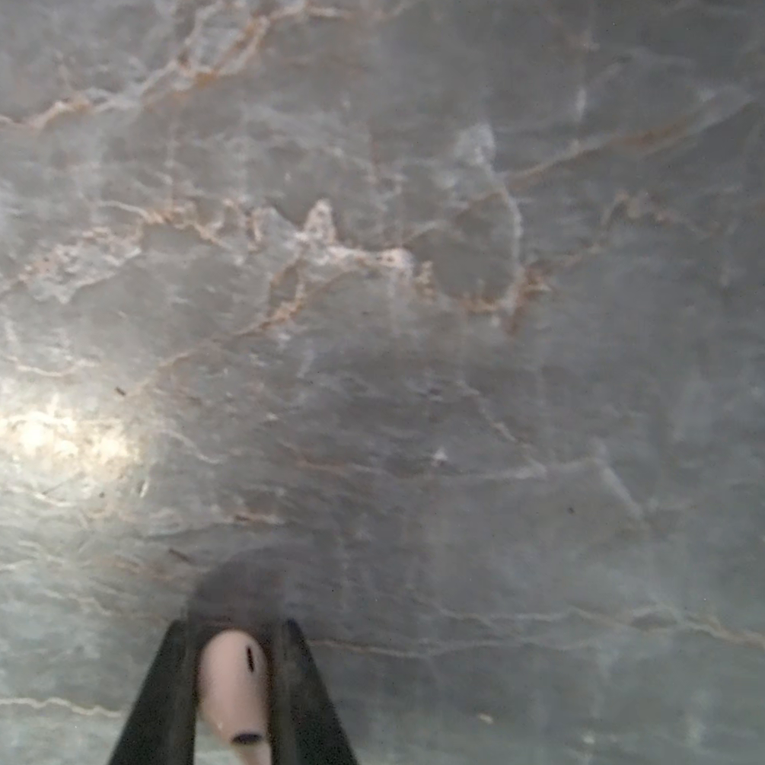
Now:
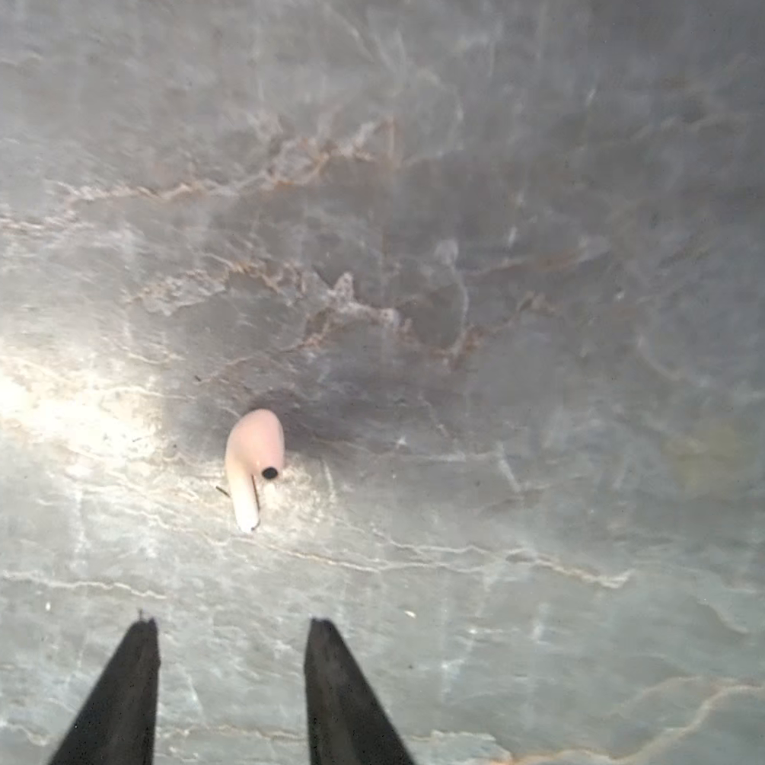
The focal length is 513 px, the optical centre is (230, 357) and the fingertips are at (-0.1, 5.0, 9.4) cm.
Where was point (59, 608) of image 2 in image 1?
out of view
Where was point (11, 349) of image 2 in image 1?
out of view
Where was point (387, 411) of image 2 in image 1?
[411, 410]
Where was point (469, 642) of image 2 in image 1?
[585, 756]
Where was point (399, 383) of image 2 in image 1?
[424, 364]
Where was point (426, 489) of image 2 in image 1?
[489, 526]
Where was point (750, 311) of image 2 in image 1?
out of view
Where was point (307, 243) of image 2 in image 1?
[254, 163]
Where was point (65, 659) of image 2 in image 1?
out of view
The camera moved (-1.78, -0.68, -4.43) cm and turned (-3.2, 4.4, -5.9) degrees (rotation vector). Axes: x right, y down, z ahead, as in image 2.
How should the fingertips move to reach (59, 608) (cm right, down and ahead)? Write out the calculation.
Same point in image 1: out of view, so can't triangulate
Depth: about 15.1 cm
Right of the camera: about -5.0 cm
Down from the camera: about 6.9 cm
From the fingertips = (right, down, depth) - fingertips = (-5.0, 6.9, 15.1) - (-0.1, 5.0, 9.4) = (-4.9, 1.9, 5.7) cm
Between the fingers? no
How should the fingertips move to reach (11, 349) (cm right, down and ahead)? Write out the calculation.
Same point in image 1: out of view, so can't triangulate
Depth: about 13.2 cm
Right of the camera = (x - centre x) * depth / focal length = (11 - 230) * 13.2 / 513 = -5.6 cm
Down from the camera = (y - centre y) * depth / focal length = (349 - 357) * 13.2 / 513 = -0.2 cm
From the fingertips = (right, down, depth) - fingertips = (-5.6, -0.2, 13.2) - (-0.1, 5.0, 9.4) = (-5.5, -5.2, 3.8) cm
Between the fingers? no
